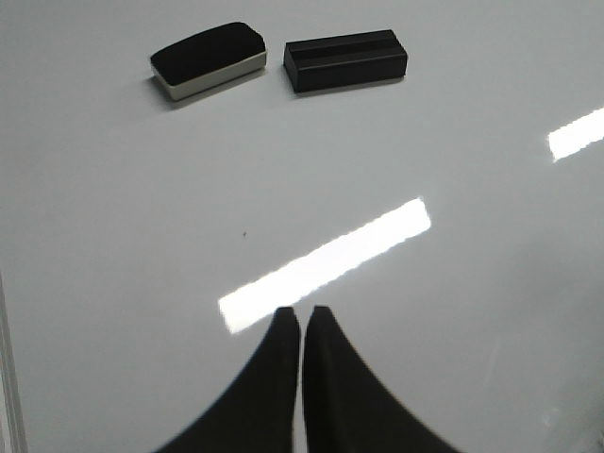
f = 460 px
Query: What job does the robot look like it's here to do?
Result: Possibly wiping a whiteboard
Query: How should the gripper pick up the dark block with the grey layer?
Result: Hold it by its dark body, keeping off the grey layer
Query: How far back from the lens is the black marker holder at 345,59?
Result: 48.1 cm.
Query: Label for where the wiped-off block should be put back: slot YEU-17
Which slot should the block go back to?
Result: Slot YEU-17
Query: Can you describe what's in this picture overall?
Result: A smooth, pale, shiny surface like a whiteboard fills most of the view, with bright reflections of lights on it. Near the top are two dark block-like objects, the left one with rounded corners and a grey layer underneath. Dark, blurry fingers that look like the gripper's reach in from the bottom.
